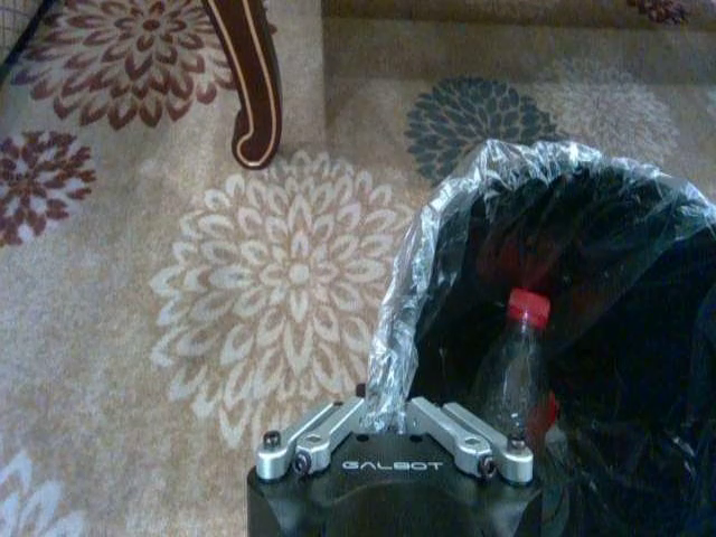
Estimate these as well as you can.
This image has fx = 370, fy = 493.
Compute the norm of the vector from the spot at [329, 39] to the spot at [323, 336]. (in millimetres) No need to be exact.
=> 607 mm.
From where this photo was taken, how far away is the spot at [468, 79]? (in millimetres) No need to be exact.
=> 853 mm.
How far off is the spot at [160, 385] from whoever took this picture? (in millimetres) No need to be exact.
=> 479 mm.
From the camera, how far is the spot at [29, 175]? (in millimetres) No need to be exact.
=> 619 mm.
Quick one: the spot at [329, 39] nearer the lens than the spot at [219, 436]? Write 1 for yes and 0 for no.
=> 0
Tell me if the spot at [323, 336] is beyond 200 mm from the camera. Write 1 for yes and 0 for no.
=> 1
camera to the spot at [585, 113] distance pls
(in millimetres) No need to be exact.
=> 830 mm.
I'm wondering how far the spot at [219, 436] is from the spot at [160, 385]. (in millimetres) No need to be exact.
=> 101 mm.
